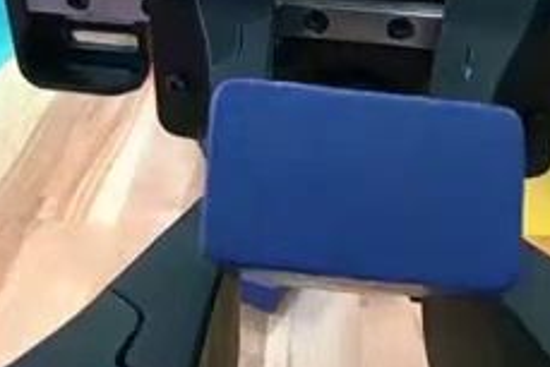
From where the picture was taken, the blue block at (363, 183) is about 0.069 meters away.
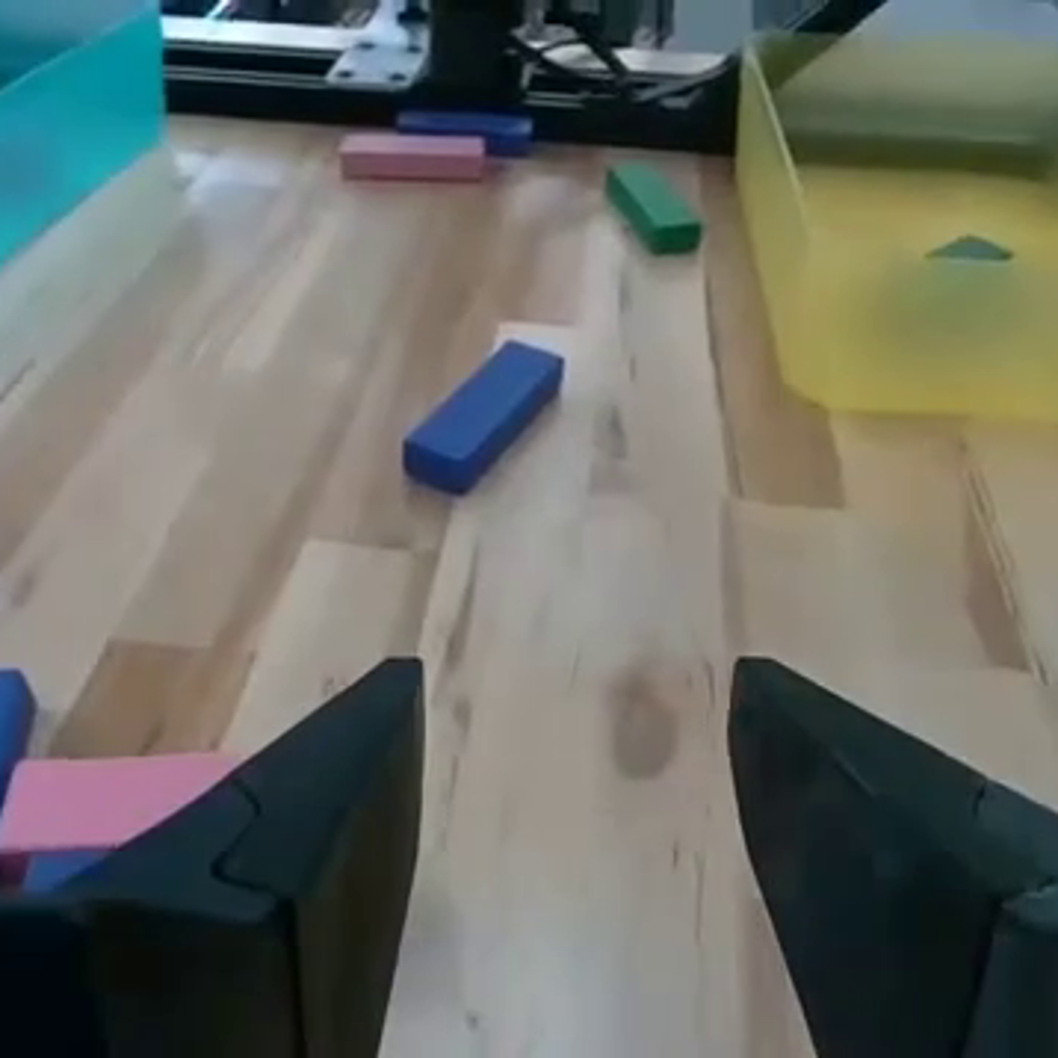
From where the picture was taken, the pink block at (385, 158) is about 0.502 meters away.
